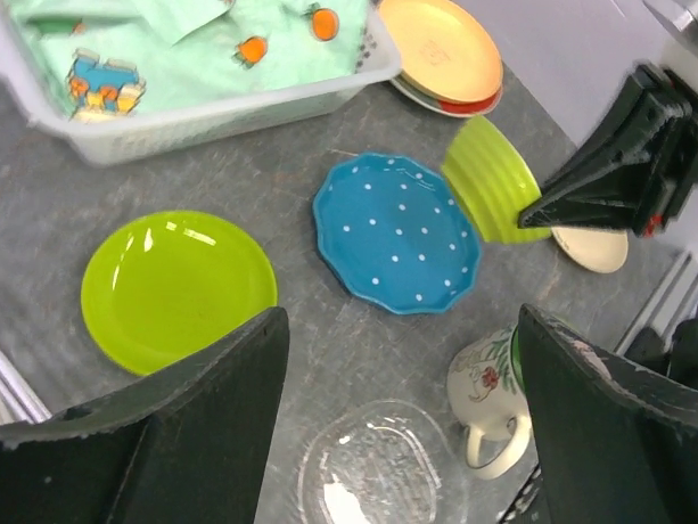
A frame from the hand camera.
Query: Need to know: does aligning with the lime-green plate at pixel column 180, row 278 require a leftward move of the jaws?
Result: Yes
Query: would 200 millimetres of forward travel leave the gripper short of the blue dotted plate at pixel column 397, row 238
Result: Yes
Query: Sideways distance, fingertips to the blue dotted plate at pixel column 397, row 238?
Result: Left 7 millimetres
